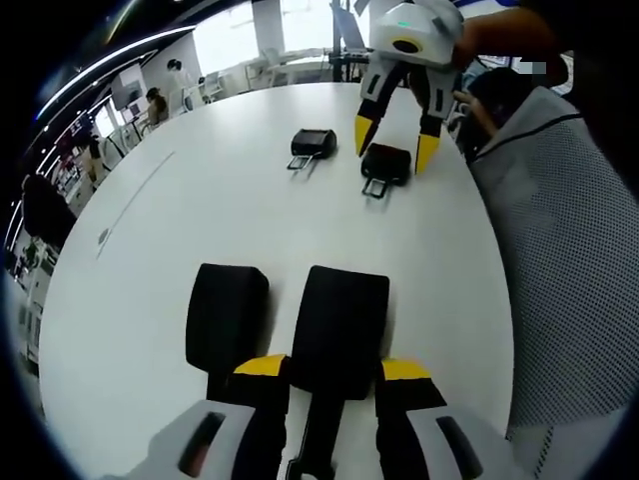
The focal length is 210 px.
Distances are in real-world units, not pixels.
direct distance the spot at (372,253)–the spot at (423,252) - 46mm
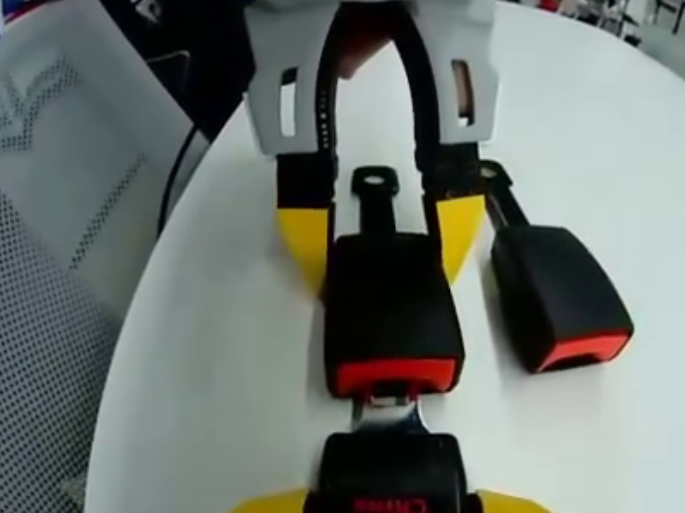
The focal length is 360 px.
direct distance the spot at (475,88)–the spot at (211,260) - 165mm
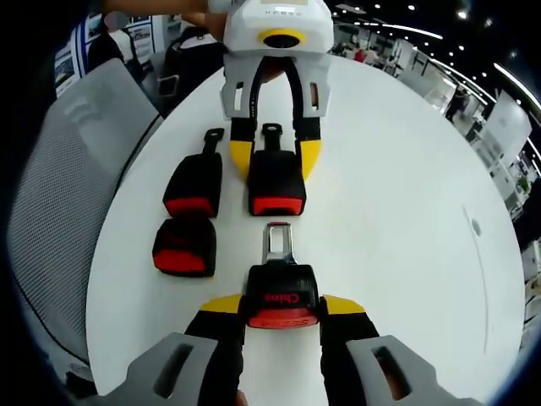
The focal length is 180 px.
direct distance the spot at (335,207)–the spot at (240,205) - 101mm
